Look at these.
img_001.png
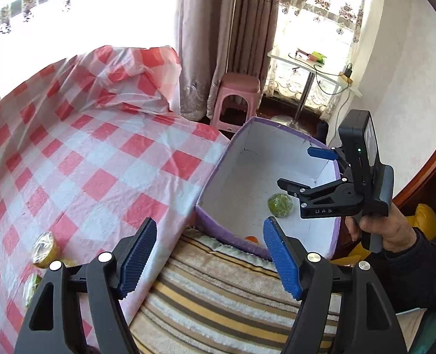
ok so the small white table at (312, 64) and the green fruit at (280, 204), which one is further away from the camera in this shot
The more distant is the small white table.

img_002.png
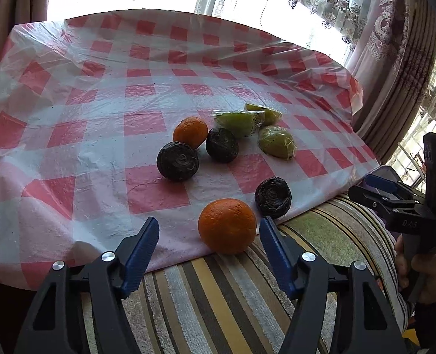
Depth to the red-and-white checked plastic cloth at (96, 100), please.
Approximately 244 mm.

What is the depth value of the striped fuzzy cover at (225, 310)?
98 mm, roughly.

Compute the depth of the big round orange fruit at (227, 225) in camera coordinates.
Around 125 mm.

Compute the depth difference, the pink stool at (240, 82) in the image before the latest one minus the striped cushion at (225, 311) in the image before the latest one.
Approximately 967 mm.

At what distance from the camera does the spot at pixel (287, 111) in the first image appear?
About 1759 mm.

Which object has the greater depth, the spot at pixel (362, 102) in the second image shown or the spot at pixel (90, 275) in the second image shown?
The spot at pixel (362, 102) in the second image shown is further.

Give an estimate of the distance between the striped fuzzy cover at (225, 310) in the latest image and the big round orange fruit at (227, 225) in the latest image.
About 60 mm.

